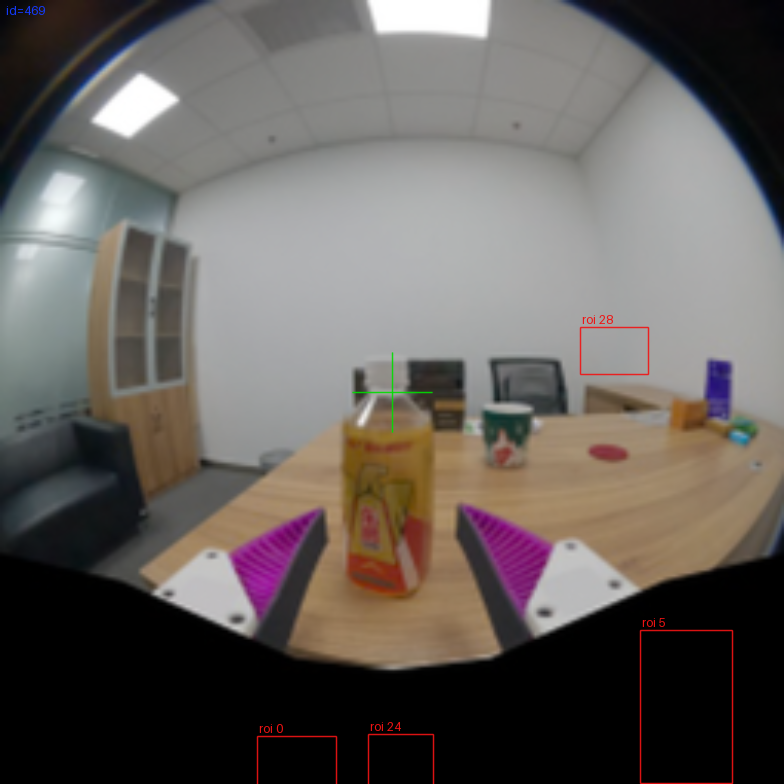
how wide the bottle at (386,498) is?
5.9 cm

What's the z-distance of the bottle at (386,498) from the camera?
19.0 cm

